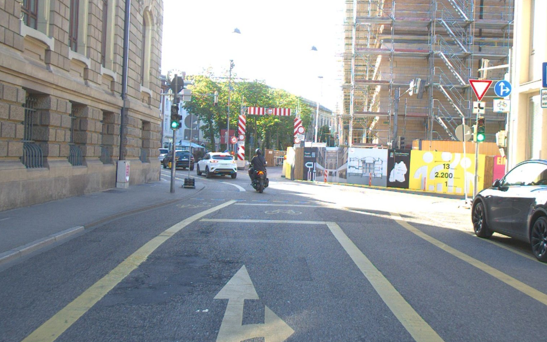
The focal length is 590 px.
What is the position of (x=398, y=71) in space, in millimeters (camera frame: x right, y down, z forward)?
(8677, -6578, 40343)

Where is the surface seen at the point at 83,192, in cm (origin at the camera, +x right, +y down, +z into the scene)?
(-583, 63, 1826)

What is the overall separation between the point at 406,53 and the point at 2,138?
30.3 meters

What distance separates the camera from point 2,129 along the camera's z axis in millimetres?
12720

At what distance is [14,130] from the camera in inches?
526

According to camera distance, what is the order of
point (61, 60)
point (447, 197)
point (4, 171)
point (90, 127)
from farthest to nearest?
point (447, 197)
point (90, 127)
point (61, 60)
point (4, 171)

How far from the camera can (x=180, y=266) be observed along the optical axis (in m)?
8.39

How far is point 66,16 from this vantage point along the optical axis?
16.5m

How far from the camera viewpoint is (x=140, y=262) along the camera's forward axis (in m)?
8.50

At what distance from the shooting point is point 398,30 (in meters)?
40.5

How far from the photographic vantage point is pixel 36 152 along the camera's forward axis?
50.3 feet

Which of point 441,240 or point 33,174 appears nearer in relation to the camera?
point 441,240

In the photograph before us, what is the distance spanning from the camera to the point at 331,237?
11474 millimetres

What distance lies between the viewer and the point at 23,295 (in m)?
6.43

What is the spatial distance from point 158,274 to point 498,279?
449 centimetres

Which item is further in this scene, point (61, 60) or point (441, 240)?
point (61, 60)

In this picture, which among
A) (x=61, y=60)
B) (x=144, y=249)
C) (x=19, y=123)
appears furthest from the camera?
(x=61, y=60)

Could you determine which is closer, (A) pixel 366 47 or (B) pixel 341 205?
(B) pixel 341 205

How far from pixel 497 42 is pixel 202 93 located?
118ft

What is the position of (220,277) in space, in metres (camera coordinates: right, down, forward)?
(-0.68, 1.30, 7.60)

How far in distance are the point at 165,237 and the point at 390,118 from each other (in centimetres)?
3087

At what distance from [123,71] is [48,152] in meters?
8.26

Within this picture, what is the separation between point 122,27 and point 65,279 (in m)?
17.0
